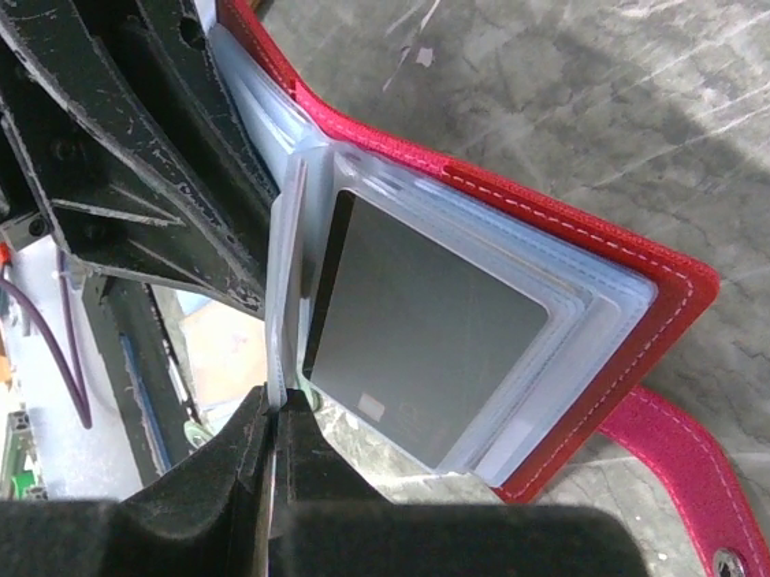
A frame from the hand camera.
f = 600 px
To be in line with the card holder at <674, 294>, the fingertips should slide 3 inches right.
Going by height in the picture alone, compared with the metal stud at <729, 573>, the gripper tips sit higher.
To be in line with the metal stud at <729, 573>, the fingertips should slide 4 inches right.
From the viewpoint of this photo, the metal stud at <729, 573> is 5 inches away.
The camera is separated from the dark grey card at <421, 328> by 5 inches.
